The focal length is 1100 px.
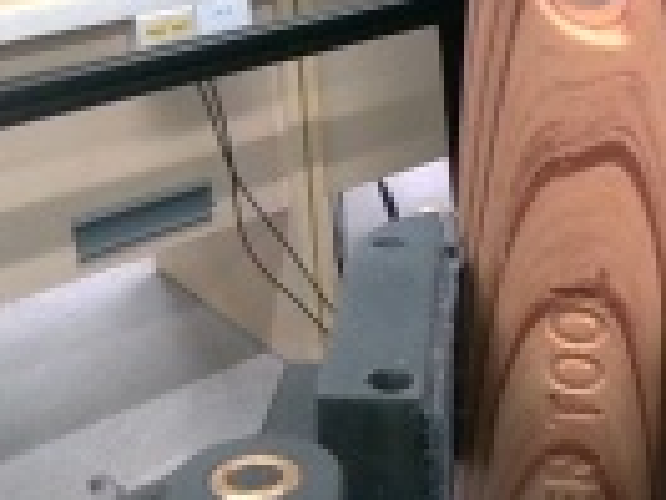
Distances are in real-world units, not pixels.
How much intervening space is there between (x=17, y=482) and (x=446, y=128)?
832 mm

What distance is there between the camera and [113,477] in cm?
168.2

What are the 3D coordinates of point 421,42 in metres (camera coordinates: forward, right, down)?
(1.760, 0.147, -0.333)

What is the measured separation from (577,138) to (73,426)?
1791mm

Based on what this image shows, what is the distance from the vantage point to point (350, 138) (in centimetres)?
175.1

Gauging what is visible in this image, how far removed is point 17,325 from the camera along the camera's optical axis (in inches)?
82.68

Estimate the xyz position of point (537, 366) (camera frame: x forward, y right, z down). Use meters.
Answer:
(0.093, 0.018, 0.010)

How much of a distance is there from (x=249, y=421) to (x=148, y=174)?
44.6cm

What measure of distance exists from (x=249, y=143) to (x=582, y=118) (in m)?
1.584

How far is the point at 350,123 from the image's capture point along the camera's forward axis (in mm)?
1741

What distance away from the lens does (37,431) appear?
1793 millimetres

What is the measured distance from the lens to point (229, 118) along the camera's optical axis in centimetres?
162.4

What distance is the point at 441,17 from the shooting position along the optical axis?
138.6 cm

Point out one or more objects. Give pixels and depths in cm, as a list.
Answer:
- wooden handle (587,396): 9.2 cm

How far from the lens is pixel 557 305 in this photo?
0.300 ft
